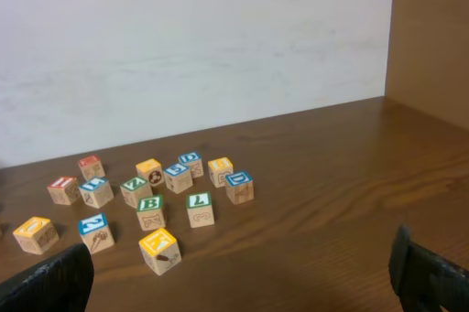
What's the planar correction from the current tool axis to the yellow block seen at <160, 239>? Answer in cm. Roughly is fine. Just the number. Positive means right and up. [-8, -13]
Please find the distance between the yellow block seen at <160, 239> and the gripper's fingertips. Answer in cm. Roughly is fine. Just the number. 23
